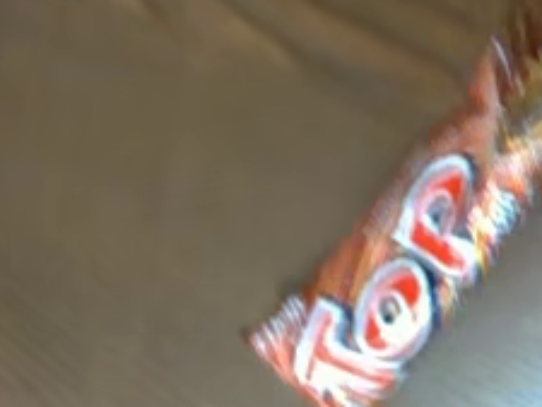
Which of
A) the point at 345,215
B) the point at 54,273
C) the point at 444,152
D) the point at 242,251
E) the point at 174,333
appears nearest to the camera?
the point at 444,152

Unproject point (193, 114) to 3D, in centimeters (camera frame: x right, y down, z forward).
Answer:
(-2.7, -3.3, 29.8)

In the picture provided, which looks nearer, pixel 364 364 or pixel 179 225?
pixel 364 364

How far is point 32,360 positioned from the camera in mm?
365

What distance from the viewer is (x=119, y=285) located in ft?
1.078

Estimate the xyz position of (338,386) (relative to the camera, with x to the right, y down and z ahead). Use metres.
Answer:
(0.022, 0.057, 0.245)

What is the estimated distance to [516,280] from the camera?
8.83 inches

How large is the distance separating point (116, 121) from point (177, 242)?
0.055 m

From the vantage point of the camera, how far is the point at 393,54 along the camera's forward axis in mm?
244

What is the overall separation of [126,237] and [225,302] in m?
0.054

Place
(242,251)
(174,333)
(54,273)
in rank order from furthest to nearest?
(54,273)
(174,333)
(242,251)

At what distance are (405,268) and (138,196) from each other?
0.131m

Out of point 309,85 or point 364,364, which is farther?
point 309,85

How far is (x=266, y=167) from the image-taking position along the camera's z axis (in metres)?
0.279

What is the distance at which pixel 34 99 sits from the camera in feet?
1.150

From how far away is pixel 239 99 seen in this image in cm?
28.4

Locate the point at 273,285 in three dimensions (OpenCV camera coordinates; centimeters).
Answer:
(0.2, 2.9, 28.0)

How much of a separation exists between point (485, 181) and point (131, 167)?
15.8 cm

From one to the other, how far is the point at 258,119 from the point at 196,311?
78mm

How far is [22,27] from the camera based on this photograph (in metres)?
0.352

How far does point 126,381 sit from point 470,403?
0.151m

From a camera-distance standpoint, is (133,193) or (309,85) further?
(133,193)

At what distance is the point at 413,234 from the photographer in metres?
0.225
